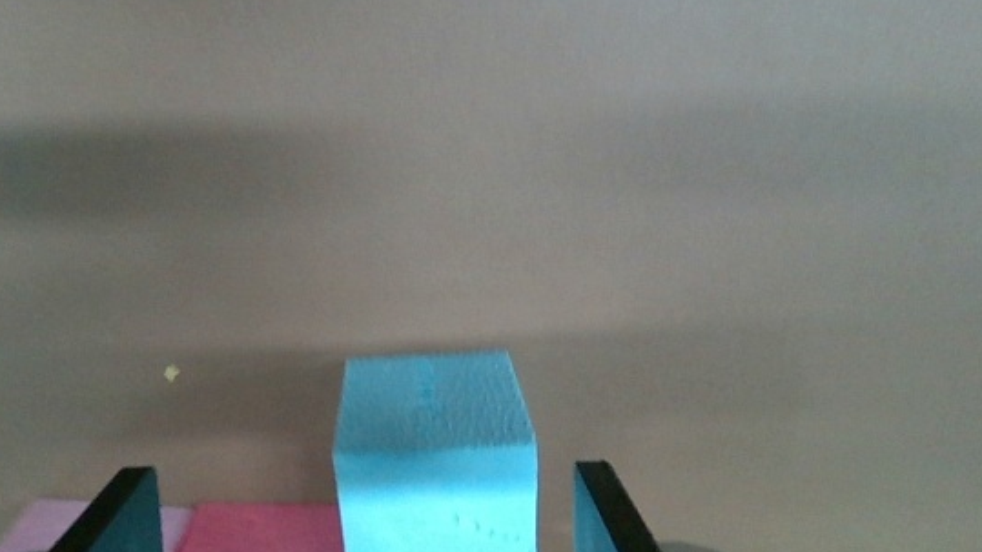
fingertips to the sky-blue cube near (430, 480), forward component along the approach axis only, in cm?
Around 2.4 cm.
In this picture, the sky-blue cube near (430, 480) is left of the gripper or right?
Right.
